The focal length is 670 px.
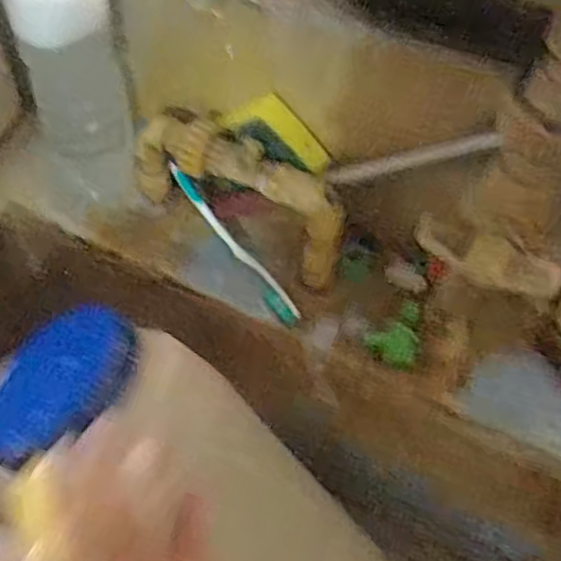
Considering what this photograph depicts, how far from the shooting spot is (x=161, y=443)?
0.396 meters

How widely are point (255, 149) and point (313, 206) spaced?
0.205ft

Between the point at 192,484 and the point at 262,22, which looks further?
the point at 262,22

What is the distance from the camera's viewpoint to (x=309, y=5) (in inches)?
18.13

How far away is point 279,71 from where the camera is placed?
51.3cm

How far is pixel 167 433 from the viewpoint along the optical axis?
40.4 cm

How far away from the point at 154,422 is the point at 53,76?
1.170ft

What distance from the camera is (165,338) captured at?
0.452 metres

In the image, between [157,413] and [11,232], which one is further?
[11,232]

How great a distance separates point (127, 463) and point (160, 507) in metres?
0.030

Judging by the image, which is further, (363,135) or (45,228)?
(45,228)

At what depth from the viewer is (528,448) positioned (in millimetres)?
667

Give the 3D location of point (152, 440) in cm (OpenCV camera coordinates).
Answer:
(-7.6, 9.3, 39.4)

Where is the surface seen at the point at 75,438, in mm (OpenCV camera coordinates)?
(-117, 89, 379)

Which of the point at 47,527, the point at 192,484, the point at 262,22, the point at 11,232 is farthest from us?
the point at 11,232

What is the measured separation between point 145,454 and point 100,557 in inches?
2.34

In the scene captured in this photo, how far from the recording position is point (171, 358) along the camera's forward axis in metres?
0.443

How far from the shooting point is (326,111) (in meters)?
0.517

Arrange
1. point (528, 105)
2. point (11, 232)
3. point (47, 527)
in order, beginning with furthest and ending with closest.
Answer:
1. point (11, 232)
2. point (47, 527)
3. point (528, 105)

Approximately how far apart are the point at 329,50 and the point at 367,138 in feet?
0.247

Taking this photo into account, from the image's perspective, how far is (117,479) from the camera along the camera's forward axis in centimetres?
37.5

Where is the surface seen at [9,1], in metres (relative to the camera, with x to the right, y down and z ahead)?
(-0.194, -0.200, 0.460)

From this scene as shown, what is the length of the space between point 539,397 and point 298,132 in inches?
13.83
